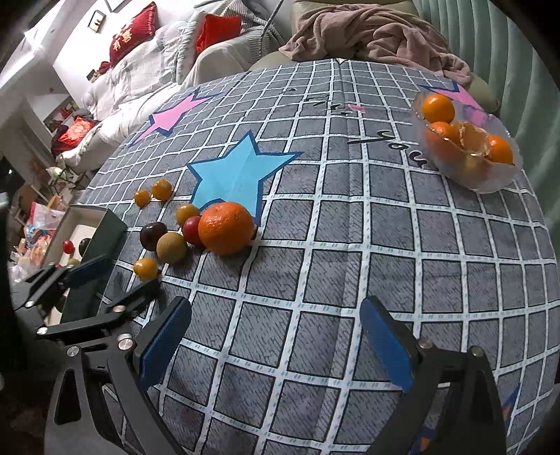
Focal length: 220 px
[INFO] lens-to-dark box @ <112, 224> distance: 7.6 in
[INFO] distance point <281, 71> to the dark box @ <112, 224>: 16.7 in
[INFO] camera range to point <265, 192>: 7.2 in
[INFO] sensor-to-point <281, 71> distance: 14.0 in
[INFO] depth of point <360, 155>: 7.0 in
